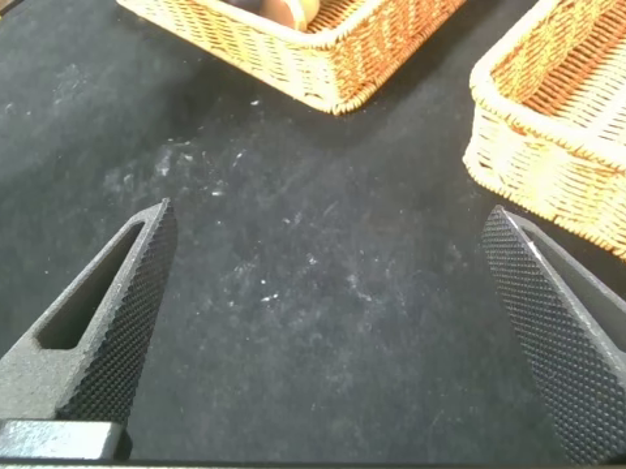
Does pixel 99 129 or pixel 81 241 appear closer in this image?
pixel 81 241

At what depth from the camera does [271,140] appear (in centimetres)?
33.5

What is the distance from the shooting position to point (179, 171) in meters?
0.345

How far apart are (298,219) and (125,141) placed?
7.84 inches

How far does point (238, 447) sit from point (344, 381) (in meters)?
0.069

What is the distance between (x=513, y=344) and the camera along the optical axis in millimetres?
220

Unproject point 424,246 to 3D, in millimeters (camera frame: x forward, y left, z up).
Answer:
(259, -67, -8)

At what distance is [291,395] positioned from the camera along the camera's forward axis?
0.768 ft

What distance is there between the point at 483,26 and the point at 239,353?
0.309 meters

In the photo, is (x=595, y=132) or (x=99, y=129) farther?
(x=99, y=129)

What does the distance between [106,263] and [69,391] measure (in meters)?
0.034

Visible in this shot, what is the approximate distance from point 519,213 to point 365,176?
9.9cm

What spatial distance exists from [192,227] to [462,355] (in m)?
0.202

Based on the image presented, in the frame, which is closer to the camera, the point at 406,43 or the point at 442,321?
the point at 442,321

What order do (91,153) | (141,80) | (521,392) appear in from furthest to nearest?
(141,80) > (91,153) > (521,392)

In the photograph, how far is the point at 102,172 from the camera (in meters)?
0.368

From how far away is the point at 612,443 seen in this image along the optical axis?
7.5cm

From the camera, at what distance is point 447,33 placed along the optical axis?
1.132 feet

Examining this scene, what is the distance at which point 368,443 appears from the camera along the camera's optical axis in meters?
0.213

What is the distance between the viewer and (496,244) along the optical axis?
0.404ft

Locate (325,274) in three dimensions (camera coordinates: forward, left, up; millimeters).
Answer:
(266, -7, -25)

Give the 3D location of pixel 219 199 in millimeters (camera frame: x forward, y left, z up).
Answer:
(318, 71, 26)

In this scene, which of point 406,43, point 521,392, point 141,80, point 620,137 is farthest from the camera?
point 141,80
